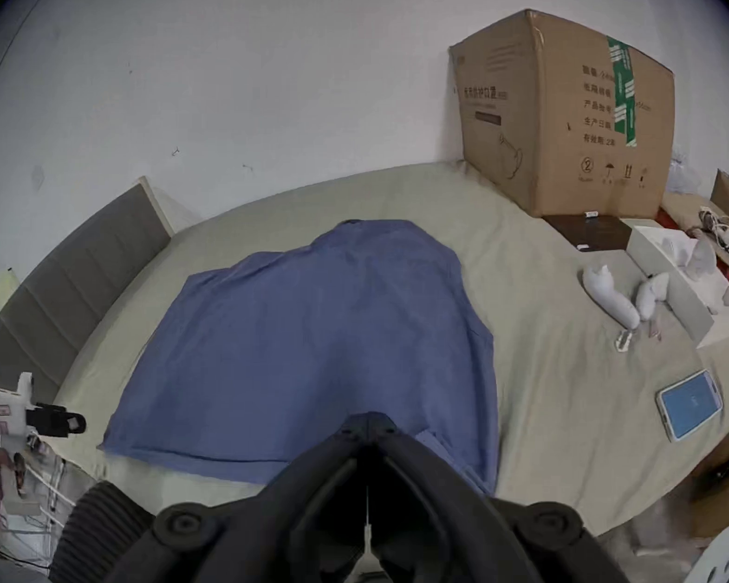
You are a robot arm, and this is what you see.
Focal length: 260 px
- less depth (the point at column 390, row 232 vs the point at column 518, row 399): The point at column 518, row 399
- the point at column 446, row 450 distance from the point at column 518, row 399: 0.102 m
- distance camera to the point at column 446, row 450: 0.223 m
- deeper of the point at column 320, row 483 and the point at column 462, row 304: The point at column 462, row 304
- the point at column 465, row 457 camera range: 0.216 m
